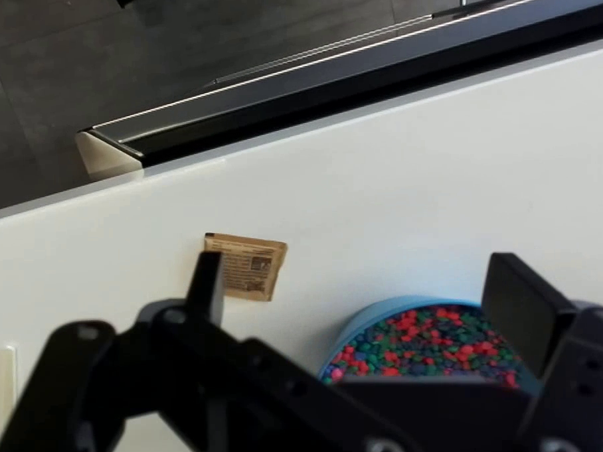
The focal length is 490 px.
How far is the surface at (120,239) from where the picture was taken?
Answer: From where the picture was taken, the surface at (120,239) is about 34.9 cm away.
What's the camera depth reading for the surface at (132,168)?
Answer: The camera sees the surface at (132,168) at a depth of 37.7 cm.
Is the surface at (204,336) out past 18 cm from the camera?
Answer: no
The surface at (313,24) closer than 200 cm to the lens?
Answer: yes
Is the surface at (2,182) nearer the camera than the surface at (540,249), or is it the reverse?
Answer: Measured from the camera, the closer of the surface at (2,182) and the surface at (540,249) is the surface at (540,249).
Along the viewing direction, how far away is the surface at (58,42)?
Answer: From where the picture was taken, the surface at (58,42) is about 114.6 cm away.
